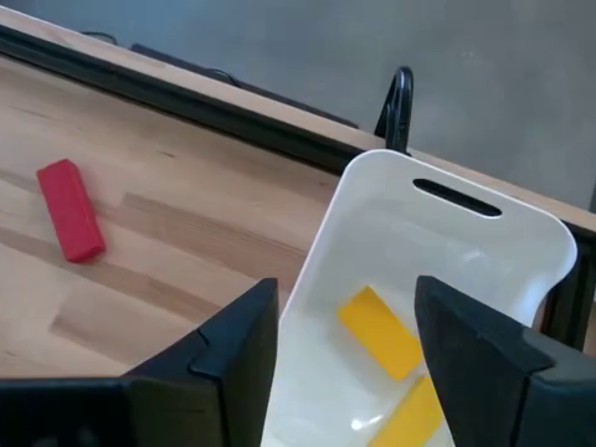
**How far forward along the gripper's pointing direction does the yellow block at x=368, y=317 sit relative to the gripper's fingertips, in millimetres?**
146 millimetres

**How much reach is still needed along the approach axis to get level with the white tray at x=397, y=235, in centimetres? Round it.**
19 centimetres

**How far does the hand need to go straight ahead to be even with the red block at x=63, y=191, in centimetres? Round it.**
19 centimetres

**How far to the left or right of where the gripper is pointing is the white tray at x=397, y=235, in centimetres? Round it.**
right by 6 centimetres

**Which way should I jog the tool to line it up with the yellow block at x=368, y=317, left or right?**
right

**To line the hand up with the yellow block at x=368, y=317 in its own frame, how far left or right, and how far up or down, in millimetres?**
right by 29 millimetres, down by 104 millimetres

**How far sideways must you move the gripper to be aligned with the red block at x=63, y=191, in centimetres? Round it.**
left by 20 centimetres

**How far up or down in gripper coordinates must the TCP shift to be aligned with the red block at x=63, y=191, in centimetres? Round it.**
down by 3 centimetres

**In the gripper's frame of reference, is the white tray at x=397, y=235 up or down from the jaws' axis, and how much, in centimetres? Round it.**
down by 6 centimetres

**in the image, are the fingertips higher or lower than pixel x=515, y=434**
higher

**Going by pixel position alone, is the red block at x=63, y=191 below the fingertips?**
no

